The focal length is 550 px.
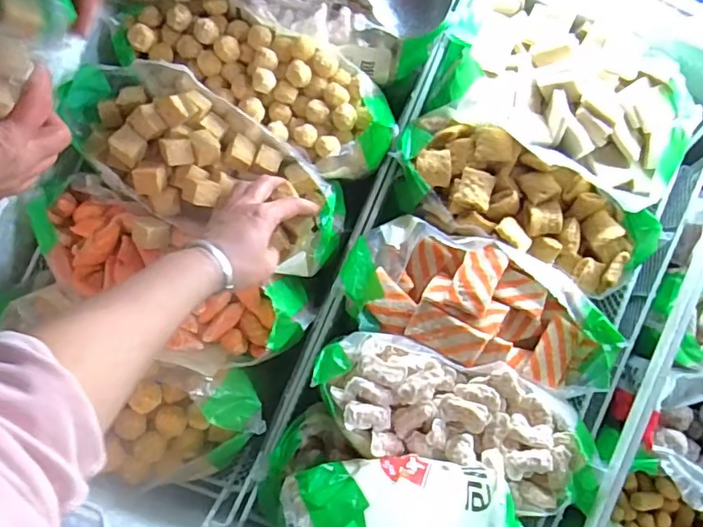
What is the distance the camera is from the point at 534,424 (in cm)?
54.2

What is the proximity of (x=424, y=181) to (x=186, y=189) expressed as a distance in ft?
0.779

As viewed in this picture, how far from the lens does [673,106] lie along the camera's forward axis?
546 millimetres

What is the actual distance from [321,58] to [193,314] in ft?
0.936

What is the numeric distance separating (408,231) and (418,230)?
0.020 metres

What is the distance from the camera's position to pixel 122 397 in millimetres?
366

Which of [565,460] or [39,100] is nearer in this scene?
[39,100]

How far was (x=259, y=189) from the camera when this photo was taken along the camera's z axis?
1.721ft

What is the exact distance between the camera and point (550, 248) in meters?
0.562

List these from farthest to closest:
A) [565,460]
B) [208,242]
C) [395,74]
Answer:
1. [395,74]
2. [565,460]
3. [208,242]

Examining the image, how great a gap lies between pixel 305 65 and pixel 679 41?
0.373 m

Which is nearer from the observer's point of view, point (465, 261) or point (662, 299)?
point (465, 261)

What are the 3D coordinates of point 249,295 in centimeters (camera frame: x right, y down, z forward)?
(-10.4, 3.3, 56.4)

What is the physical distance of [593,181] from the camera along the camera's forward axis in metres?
0.557

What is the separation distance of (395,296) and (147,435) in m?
0.298

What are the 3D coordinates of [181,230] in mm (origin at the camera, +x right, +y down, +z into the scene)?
(-168, -33, 549)

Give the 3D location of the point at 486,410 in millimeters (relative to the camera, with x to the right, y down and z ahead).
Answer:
(131, 142, 522)

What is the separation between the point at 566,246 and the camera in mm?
562

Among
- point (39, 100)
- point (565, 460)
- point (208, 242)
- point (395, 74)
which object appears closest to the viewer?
point (39, 100)

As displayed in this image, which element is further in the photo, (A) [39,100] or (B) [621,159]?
(B) [621,159]

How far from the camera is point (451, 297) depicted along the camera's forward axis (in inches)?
21.51

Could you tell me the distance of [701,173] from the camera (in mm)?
634

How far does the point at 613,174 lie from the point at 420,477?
0.375m
